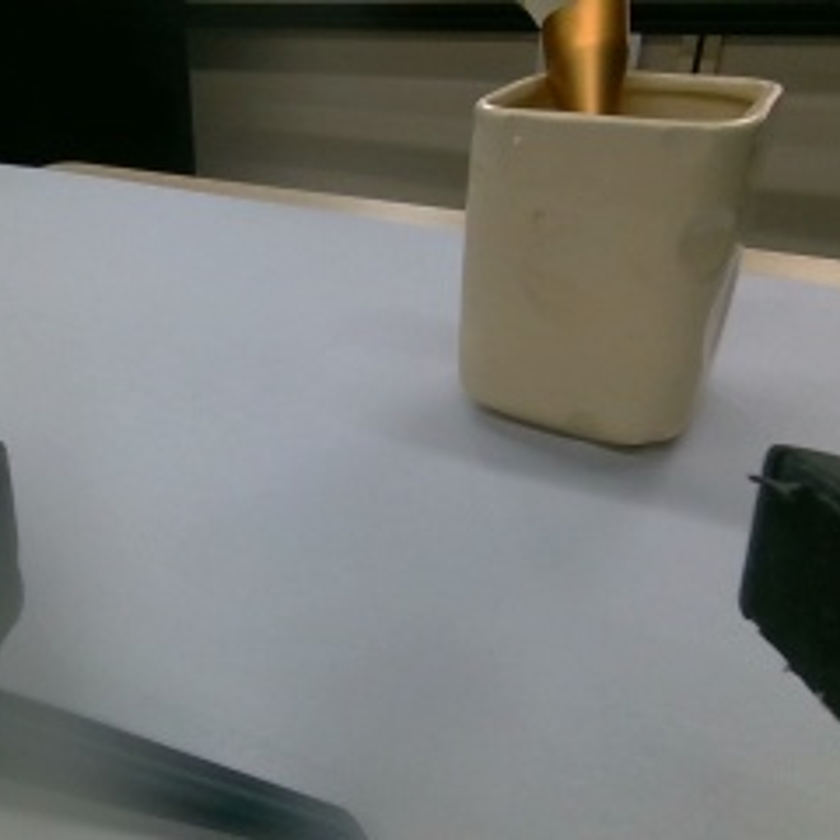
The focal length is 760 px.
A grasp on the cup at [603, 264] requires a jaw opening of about 8.1 cm.
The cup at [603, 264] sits 22.7 cm from the camera.
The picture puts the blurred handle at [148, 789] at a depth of 15.8 cm.
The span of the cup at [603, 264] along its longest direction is 13.1 cm.
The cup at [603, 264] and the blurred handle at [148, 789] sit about 18.7 cm from each other.
